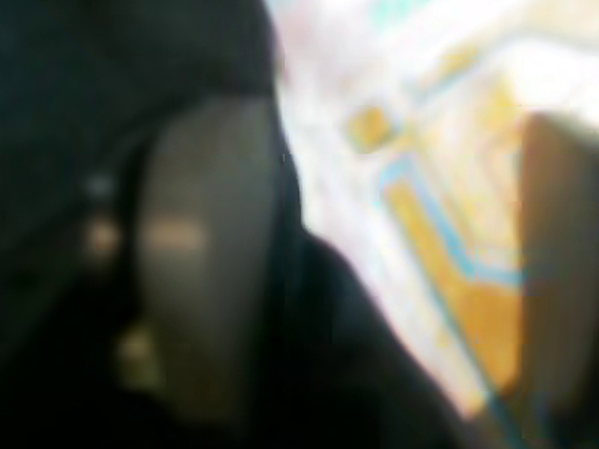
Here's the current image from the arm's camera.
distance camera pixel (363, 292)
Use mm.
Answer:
123 millimeters.
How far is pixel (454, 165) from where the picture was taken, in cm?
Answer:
12.3 centimeters.
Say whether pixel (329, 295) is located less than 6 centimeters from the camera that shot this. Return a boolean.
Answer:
False
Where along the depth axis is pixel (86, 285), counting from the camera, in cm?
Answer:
8.1 centimeters.
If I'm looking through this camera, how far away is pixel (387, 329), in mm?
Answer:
120 millimeters.
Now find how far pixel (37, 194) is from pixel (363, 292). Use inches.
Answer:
1.9 inches.
